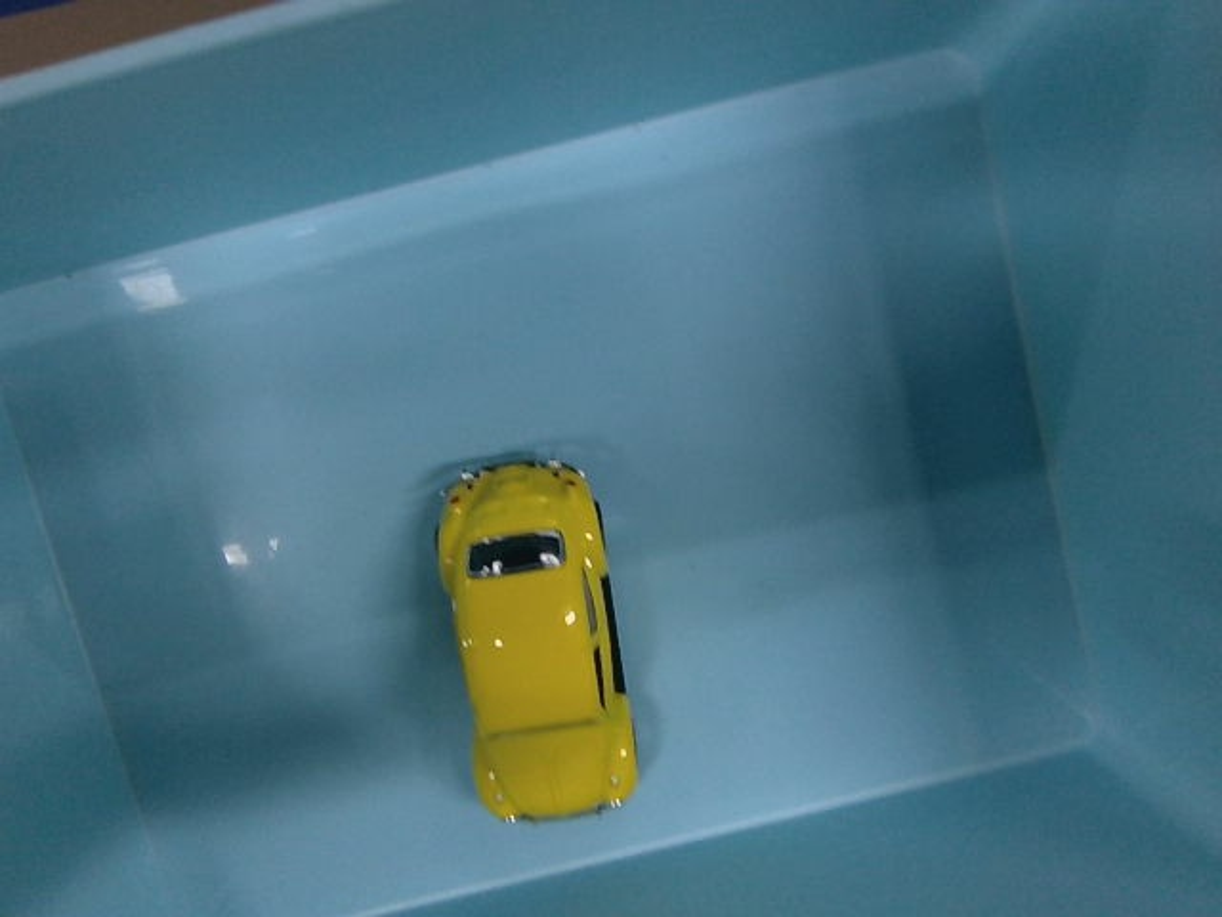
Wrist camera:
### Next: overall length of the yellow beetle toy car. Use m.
around 0.101 meters

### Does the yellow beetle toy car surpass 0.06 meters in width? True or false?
false

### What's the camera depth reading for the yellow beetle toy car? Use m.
It's about 0.233 meters away.

